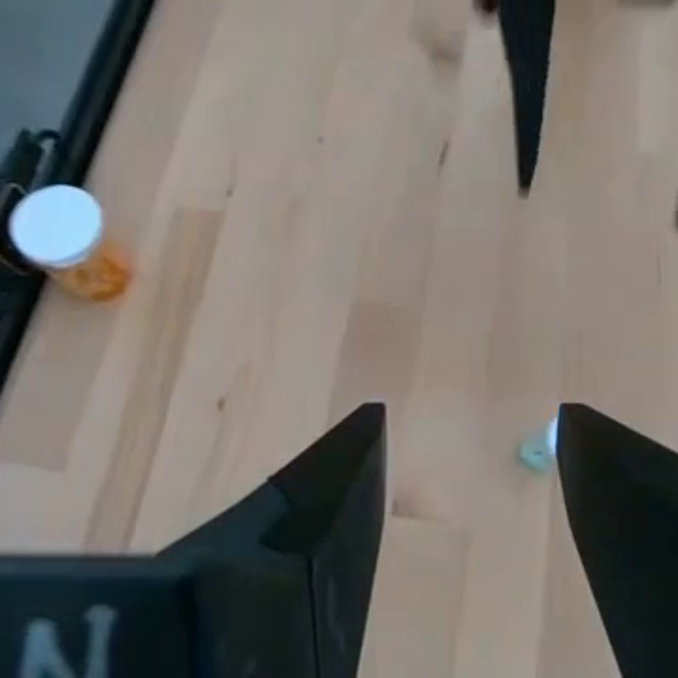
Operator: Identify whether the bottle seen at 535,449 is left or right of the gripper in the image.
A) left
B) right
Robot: B
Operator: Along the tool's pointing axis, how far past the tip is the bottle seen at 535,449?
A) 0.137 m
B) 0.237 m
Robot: B
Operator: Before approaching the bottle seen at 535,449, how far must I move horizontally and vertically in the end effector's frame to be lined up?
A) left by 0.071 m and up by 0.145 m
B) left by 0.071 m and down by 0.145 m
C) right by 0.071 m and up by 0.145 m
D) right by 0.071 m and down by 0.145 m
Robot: D
